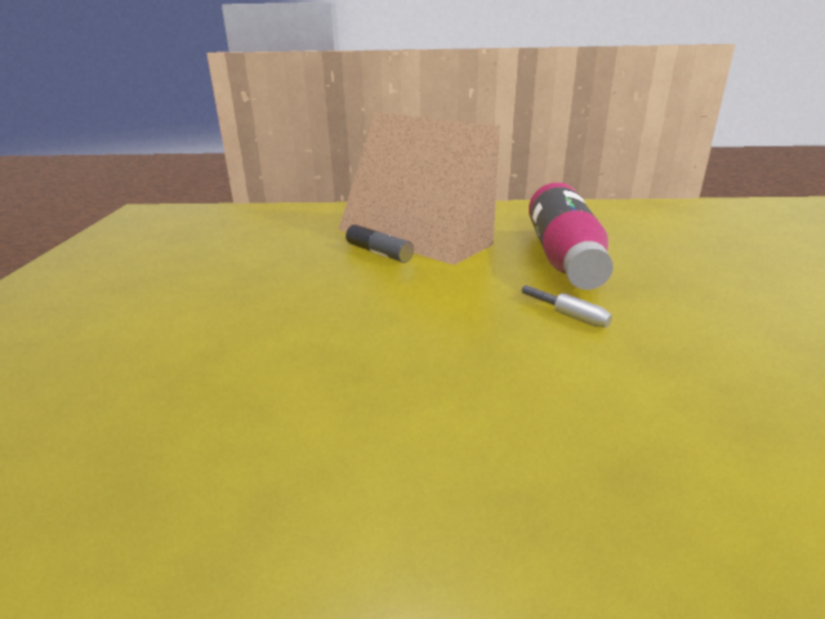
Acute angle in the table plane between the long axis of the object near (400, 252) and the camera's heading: 47°
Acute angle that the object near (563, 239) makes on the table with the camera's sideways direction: 87°
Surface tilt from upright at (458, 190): 30°
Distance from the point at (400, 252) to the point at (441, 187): 6.9 cm
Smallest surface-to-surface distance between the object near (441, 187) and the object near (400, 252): 1.1 cm
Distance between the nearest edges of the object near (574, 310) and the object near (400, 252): 10.4 cm
